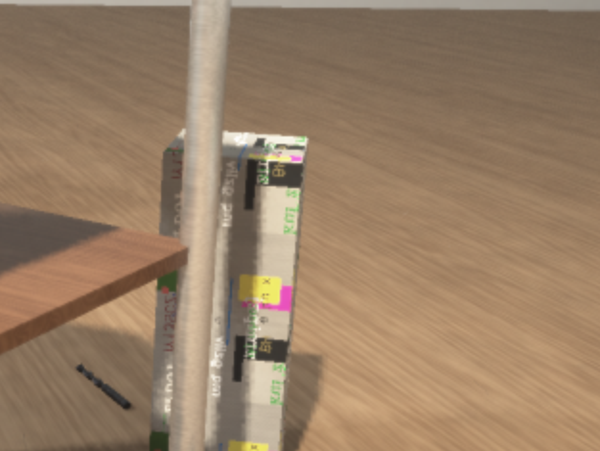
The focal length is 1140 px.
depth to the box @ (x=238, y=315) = 63cm.
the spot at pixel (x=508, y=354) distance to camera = 95cm.
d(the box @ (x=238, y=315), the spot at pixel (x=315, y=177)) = 90cm.
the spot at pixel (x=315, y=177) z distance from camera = 153cm.
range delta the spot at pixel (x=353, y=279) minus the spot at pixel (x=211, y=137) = 62cm.
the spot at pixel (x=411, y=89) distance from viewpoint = 239cm.
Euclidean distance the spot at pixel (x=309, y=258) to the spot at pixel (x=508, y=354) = 28cm.
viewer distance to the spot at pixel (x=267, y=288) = 63cm.
